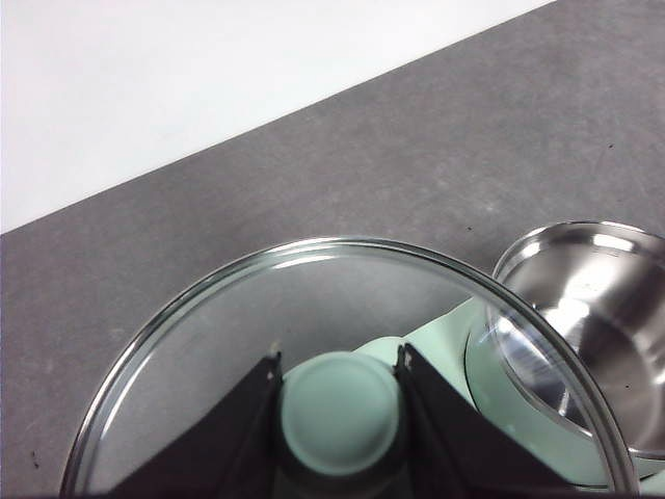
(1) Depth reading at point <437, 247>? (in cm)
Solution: 49.9
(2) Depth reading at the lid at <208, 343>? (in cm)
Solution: 17.5
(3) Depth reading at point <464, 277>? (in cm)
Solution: 17.0
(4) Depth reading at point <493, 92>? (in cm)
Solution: 64.9
